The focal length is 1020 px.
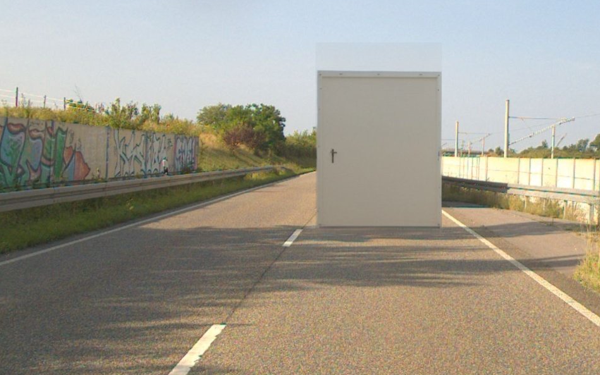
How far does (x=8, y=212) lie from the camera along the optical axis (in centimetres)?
1859

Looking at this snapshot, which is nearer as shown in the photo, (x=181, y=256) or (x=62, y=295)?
(x=62, y=295)

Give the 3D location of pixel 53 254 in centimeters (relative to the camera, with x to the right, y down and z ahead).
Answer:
(-358, 92, 1530)

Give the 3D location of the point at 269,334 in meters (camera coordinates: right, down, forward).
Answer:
(-0.25, 1.18, 8.70)

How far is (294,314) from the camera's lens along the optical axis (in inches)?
382

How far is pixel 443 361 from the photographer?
24.9 feet

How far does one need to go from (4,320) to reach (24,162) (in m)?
16.9

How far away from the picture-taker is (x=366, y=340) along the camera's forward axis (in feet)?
27.6

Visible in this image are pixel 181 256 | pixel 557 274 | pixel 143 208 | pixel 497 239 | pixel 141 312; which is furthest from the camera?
pixel 143 208

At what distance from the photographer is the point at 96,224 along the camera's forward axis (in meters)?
20.4

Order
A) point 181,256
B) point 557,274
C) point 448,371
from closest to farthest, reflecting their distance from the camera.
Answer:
point 448,371
point 557,274
point 181,256

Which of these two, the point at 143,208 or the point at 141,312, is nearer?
the point at 141,312

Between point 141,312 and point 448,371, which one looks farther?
point 141,312

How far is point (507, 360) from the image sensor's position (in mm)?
7557

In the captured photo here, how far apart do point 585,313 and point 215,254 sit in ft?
23.0

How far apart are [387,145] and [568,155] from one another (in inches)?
1091

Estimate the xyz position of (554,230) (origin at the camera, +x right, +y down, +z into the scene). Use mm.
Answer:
(4817, 781, 19101)

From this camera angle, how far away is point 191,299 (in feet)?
35.2

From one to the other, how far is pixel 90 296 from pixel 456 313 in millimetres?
3793

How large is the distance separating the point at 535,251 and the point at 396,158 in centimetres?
1449

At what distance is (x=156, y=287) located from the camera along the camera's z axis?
11682 mm

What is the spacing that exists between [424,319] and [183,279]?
12.8 feet

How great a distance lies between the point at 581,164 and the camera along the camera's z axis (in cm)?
5346
